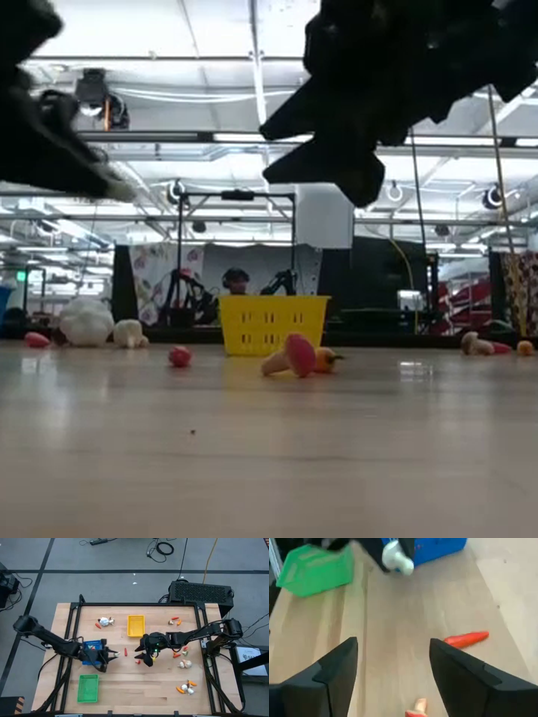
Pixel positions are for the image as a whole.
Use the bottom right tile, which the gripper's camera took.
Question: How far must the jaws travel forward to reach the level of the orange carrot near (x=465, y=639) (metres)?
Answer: Close to 0.107 m.

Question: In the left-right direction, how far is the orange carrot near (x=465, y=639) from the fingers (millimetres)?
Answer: Maybe 96 mm to the right.

